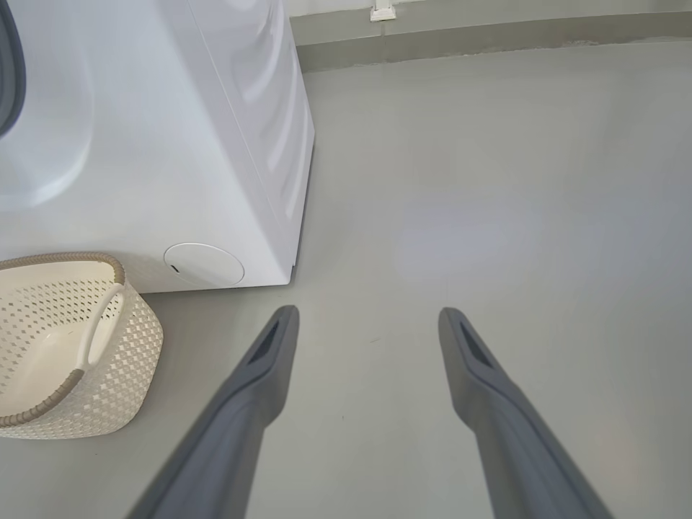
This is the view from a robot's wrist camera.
At what distance from the camera does the spot at 299,280 appear? Use centimeters. 54.5 cm
Verify: the spot at 663,334 has smaller depth from the camera than the spot at 109,76. Answer yes or no. no
depth from camera for the spot at 62,455
Use centimeters. 43.4 cm
Determine whether the spot at 73,21 is positioned farther from the camera than the spot at 642,242. Answer yes or no. no
From the camera, how far is the spot at 103,448? Use centimeters. 43.1 cm
Now find how far the spot at 299,280 is from the spot at 109,76. Use centimeters. 34.0 cm
Measure the straight-line distance from the spot at 663,334 to the spot at 62,455. Use centimeters. 75.3 cm
how far is it the spot at 642,242 to the spot at 73,21
Use centimeters. 69.1 cm
